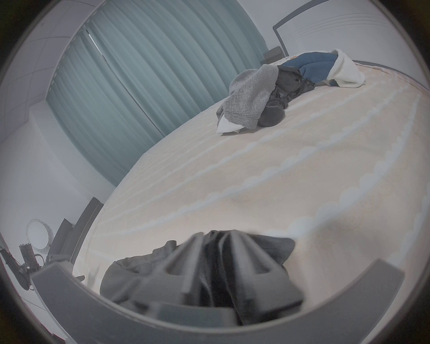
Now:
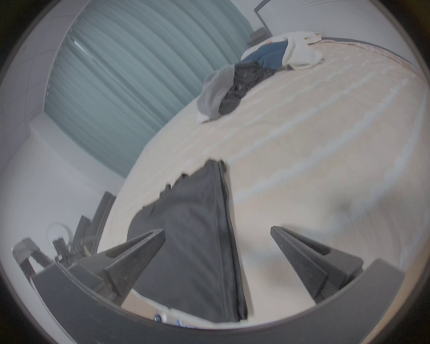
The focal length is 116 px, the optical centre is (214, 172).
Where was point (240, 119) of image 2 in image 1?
[303, 135]
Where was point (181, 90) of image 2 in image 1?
[189, 102]
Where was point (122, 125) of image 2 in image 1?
[121, 129]
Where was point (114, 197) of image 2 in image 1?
[101, 204]
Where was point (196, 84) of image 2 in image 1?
[205, 98]
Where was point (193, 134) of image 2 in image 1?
[211, 148]
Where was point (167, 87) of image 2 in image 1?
[174, 96]
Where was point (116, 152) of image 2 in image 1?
[110, 157]
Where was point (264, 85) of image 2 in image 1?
[310, 98]
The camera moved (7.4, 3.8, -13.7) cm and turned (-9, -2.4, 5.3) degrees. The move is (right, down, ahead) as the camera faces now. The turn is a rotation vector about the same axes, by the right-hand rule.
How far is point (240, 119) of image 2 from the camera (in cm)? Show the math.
Match in image 1: (303, 135)
Lens distortion: too large to triangulate
Depth by eye ~ 26.8 cm
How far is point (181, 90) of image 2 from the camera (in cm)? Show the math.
Match in image 1: (189, 102)
Lens distortion: too large to triangulate
Depth by eye ~ 124.2 cm
